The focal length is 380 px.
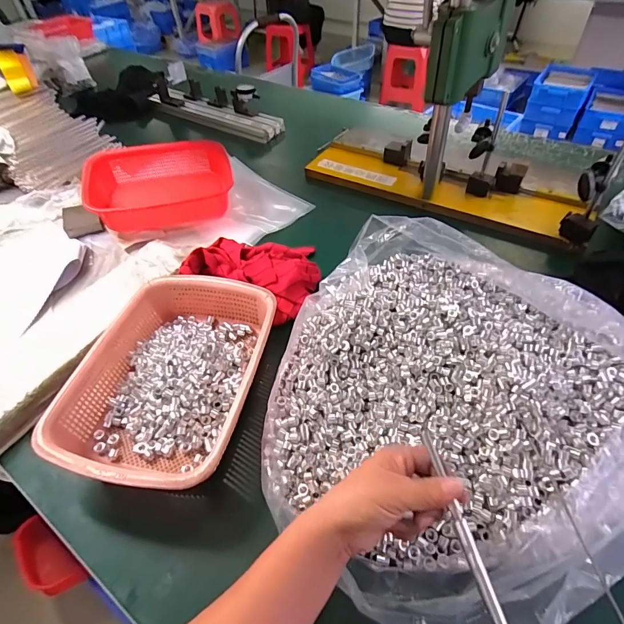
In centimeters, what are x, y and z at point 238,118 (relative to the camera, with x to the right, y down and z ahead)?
(-20.9, -55.2, 107.8)

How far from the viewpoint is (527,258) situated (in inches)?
27.17

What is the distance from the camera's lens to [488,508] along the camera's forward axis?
0.392 metres

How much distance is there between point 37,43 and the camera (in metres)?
1.250

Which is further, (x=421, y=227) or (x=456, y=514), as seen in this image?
(x=421, y=227)

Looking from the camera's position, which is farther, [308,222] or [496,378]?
[308,222]

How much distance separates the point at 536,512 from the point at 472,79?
64.2 centimetres

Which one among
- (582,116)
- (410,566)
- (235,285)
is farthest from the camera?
(582,116)

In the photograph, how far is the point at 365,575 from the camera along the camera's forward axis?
0.375 m

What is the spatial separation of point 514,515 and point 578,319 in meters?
0.276

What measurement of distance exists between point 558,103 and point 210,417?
2593mm

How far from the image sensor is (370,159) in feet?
2.891

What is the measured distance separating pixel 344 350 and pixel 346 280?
13.4 centimetres

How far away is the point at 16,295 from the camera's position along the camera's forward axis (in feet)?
2.524

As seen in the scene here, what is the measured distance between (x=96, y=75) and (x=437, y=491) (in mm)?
1926

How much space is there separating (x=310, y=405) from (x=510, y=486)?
0.755 feet

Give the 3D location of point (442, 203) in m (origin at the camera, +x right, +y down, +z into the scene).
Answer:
(0.273, -0.228, 0.792)

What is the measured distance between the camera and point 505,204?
0.763 m

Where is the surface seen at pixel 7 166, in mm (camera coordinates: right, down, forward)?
(-725, -347, 901)

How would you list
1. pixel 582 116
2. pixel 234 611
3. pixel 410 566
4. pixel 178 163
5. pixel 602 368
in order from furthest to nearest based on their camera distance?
pixel 582 116 → pixel 178 163 → pixel 602 368 → pixel 410 566 → pixel 234 611

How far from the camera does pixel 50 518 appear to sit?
1.398 feet

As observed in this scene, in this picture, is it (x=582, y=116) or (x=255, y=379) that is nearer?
(x=255, y=379)

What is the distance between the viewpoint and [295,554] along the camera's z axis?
12.53 inches
